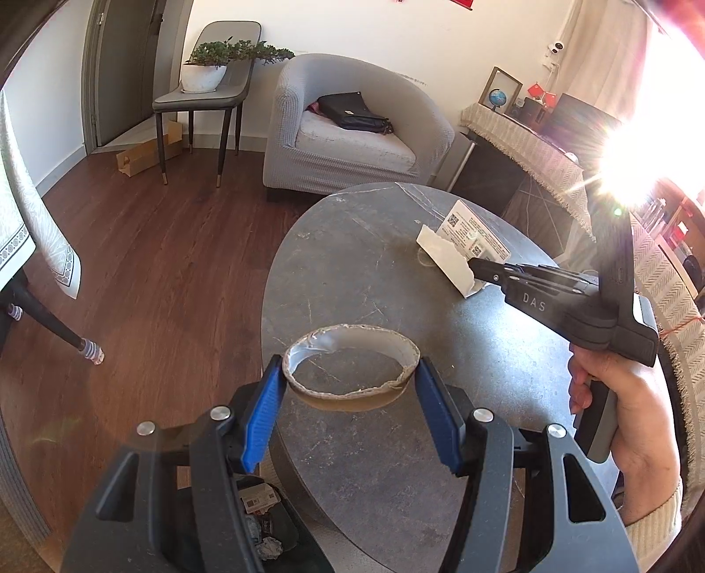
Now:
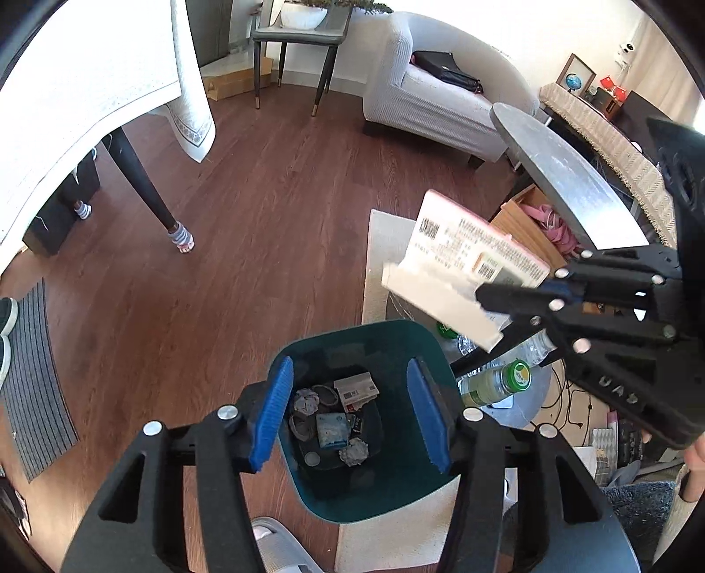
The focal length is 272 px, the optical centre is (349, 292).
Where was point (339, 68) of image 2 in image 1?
[246, 126]
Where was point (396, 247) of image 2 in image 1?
hidden
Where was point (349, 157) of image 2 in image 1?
[248, 234]
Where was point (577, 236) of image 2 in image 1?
moved
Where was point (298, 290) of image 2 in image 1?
[196, 401]
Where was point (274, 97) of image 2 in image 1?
[185, 167]
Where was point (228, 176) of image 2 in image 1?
[130, 276]
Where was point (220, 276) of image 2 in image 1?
[128, 390]
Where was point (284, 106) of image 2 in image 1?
[191, 179]
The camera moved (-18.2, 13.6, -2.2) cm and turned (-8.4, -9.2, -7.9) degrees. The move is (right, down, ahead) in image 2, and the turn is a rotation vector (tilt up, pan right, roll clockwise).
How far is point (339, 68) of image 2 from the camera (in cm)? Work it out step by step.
In image 1: (246, 126)
Lens distortion: too large to triangulate
Estimated depth ≈ 120.3 cm
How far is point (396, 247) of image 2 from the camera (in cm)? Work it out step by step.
In image 1: hidden, so can't triangulate
Estimated depth ≈ 78.7 cm
